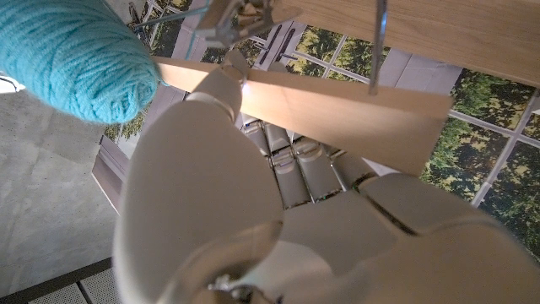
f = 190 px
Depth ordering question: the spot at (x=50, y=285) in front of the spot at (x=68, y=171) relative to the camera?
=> no
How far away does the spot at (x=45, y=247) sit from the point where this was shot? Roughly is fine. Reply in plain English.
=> The spot at (x=45, y=247) sits about 99 centimetres away.
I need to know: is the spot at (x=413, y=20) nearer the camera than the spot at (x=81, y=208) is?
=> yes
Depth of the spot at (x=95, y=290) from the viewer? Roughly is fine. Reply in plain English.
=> It's about 117 centimetres away.
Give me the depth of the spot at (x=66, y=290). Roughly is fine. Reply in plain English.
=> Around 109 centimetres.
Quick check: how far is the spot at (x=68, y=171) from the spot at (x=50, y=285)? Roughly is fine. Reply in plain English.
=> 67 centimetres
